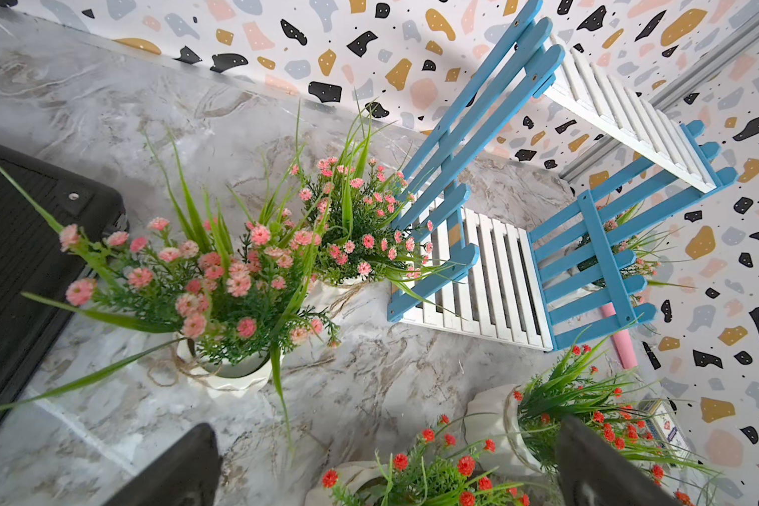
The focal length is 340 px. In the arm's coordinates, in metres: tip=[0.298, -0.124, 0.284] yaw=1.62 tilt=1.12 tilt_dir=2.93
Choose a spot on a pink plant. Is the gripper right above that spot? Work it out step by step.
Pink plant: at (82, 288)
Spot straight below the gripper: (243, 468)
Gap right in the picture ~ -0.106 m
Gap up in the picture ~ 0.056 m
Picture right, in the arm's axes = (cos(yaw), sin(yaw)) = (cos(1.62), sin(1.62)) = (-0.049, 0.999)
Picture up, in the arm's axes = (-sin(yaw), cos(yaw)) = (-0.999, -0.049)
Move = gap right * picture right + gap up * picture up = -0.106 * (-0.049, 0.999) + 0.056 * (-0.999, -0.049) = (-0.051, -0.109) m
Target = tip + move = (0.298, -0.124) + (-0.051, -0.109) = (0.247, -0.233) m
Distance to move = sqrt((-0.051)**2 + (-0.109)**2) = 0.120 m
Lined up (within 0.02 m)? 0.120 >= 0.02, so no
